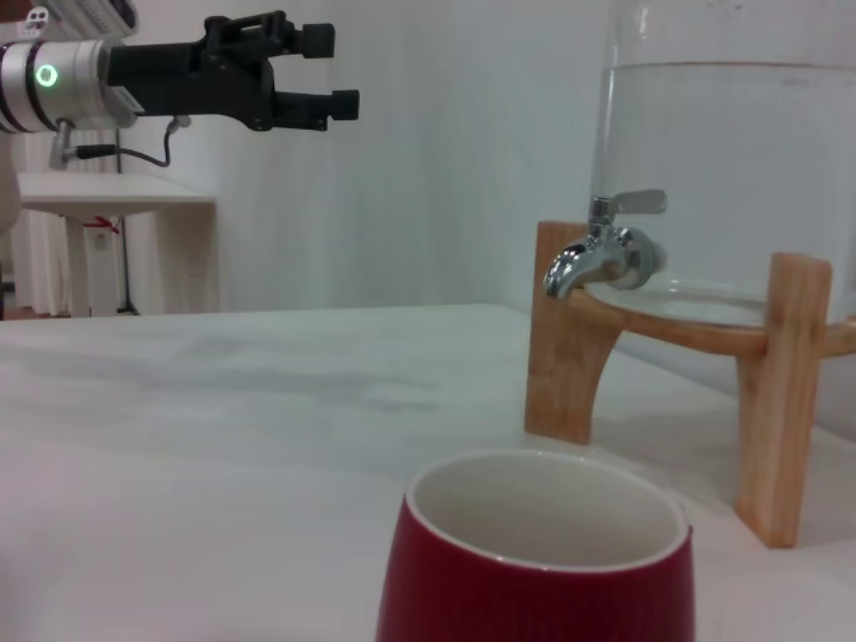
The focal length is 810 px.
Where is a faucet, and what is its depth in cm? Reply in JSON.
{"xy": [602, 250], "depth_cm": 42.5}
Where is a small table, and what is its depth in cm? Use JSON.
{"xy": [109, 193], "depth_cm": 226.3}
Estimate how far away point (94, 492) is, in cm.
41.9
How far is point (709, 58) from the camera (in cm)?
40.1
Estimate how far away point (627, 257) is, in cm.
42.8
